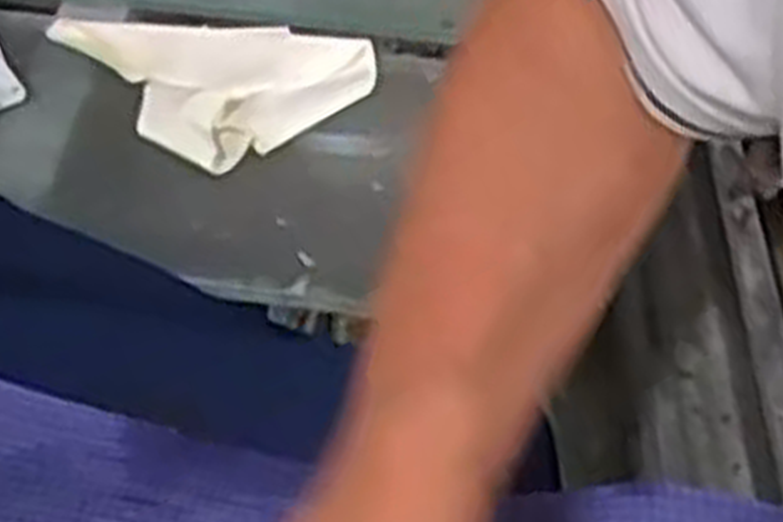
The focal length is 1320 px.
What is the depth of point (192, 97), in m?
0.665
